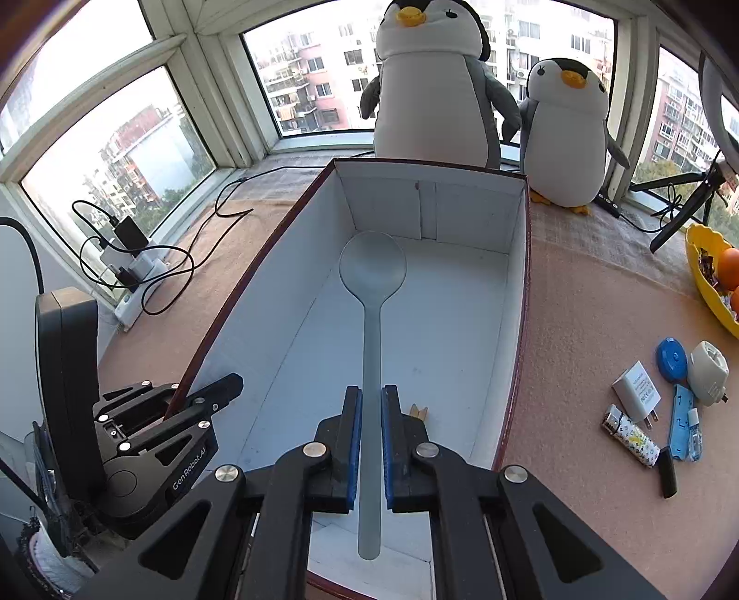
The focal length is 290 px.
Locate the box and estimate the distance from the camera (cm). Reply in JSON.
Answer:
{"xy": [259, 296], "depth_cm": 20.8}

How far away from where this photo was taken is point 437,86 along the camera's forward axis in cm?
23.8

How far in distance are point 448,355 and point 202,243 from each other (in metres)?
0.419

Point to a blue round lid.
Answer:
(672, 359)

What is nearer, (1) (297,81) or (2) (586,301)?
(2) (586,301)

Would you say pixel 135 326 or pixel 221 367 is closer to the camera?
pixel 221 367

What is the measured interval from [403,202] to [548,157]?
20.5cm

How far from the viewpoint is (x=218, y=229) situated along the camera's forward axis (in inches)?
16.33

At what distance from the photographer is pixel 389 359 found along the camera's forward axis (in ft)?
0.805

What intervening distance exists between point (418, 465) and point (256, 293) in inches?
6.93

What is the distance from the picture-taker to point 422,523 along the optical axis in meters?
0.172

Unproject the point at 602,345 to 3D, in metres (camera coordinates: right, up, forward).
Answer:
(0.226, -0.025, 0.209)

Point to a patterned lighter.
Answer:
(631,436)

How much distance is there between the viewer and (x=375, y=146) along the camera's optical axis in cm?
35.1

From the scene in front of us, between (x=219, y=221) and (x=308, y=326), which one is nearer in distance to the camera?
(x=308, y=326)

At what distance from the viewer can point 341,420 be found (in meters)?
0.093

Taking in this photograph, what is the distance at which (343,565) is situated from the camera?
6.27 inches

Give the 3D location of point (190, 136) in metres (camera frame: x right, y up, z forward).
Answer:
(-0.379, 0.388, 0.416)

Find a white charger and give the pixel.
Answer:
[636,391]

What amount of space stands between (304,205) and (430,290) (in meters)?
0.143

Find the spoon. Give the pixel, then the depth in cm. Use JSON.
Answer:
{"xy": [372, 323], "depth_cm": 13.5}

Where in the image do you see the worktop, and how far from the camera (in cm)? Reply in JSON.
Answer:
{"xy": [578, 323], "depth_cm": 22.6}

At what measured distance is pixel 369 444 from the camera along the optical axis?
11.5cm
